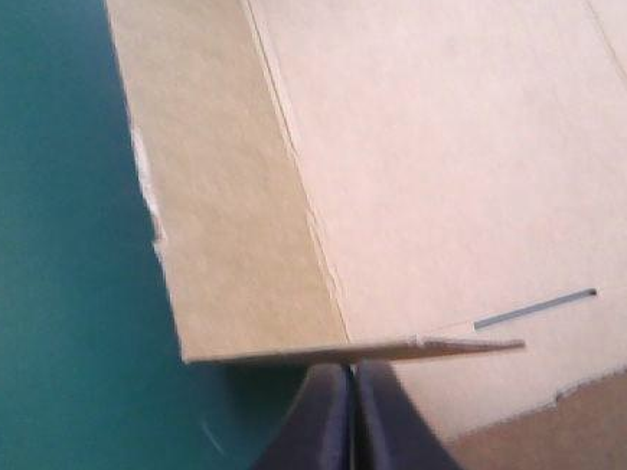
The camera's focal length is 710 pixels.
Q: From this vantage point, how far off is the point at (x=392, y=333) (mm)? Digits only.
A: 326
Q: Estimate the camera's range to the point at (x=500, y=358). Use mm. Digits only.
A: 319
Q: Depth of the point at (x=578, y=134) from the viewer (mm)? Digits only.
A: 353
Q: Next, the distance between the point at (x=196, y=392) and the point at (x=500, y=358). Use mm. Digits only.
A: 138
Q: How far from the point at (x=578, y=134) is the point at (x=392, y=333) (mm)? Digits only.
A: 139
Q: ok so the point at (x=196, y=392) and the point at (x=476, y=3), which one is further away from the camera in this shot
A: point at (x=476, y=3)
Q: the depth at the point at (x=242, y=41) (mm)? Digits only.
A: 380
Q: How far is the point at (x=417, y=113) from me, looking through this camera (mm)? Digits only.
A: 365
